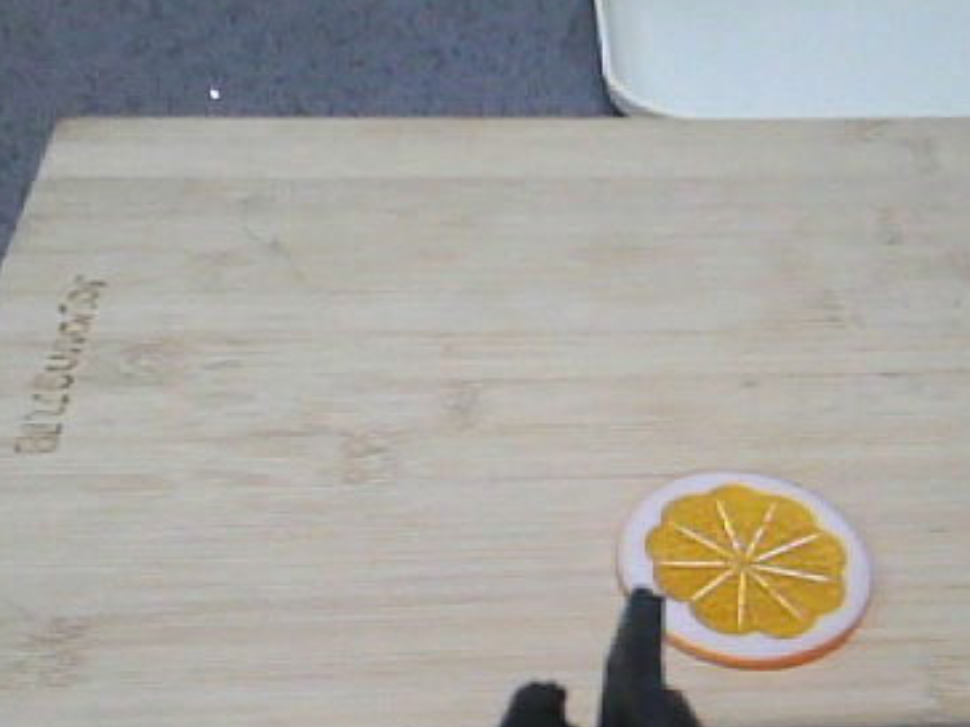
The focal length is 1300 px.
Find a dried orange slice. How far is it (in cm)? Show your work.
Pixel: (760, 568)
Endpoints: (622, 569), (870, 569)
Size in the image = 870 - 622 = 248 px
Real size ≈ 5.7 cm
Depth = focal length * real size / size in the image = 1300 * 5.7 / 248 = 29.9 cm
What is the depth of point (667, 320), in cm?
36.8
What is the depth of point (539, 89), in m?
0.487
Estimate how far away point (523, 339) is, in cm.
35.9
